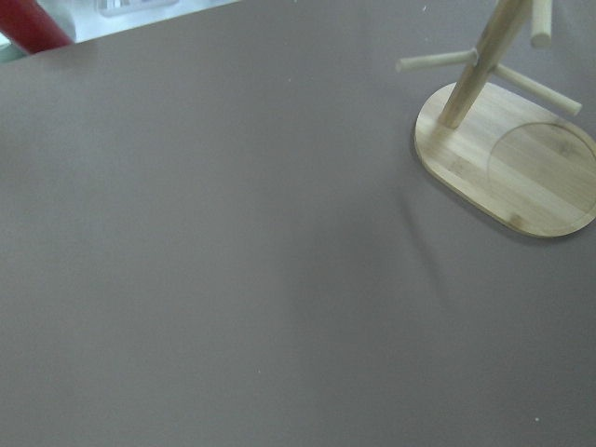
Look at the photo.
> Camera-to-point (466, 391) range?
About 17.2 in.
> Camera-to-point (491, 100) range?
About 19.5 in.
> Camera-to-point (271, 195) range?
About 19.7 in.
